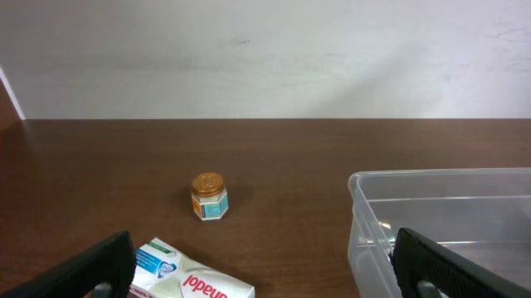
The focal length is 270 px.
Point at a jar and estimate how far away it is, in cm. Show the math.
Location: (209, 191)
Endpoints: (209, 172), (209, 219)
Apparent size = 219 - 172 = 47 px
Real size ≈ 5.9 cm
Depth = focal length * real size / apparent size = 270 * 5.9 / 47 = 33.9 cm
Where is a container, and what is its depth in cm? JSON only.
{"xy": [465, 206], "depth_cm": 28.9}
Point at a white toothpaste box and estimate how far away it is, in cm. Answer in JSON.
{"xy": [172, 276], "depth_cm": 23.9}
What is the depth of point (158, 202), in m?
0.377
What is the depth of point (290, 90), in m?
0.602
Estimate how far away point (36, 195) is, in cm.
38.7
